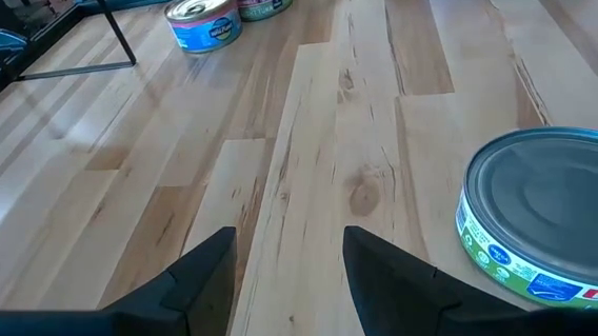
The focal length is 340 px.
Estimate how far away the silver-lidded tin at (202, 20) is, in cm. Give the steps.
Physical size ≈ 7.5 cm
Endpoints: (173, 28), (237, 11)
Apparent size = √((237 − 173)² + (28 − 11)²) = 66 px
Depth = focal length × physical size ÷ apparent size = 340 × 7.5 ÷ 66 = 38.6 cm
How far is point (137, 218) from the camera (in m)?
0.243
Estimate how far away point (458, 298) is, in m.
0.062
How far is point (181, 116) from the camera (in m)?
0.319
